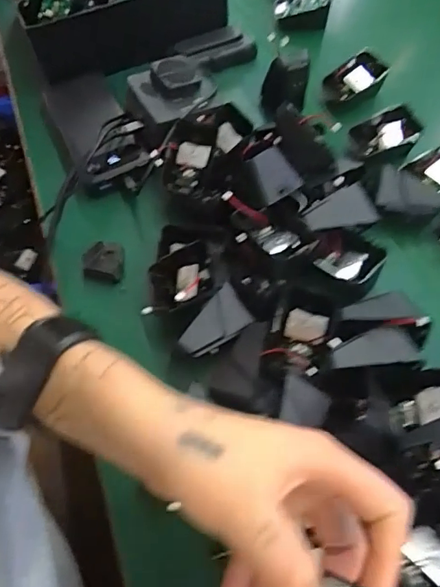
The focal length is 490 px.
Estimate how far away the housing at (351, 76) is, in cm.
55.4
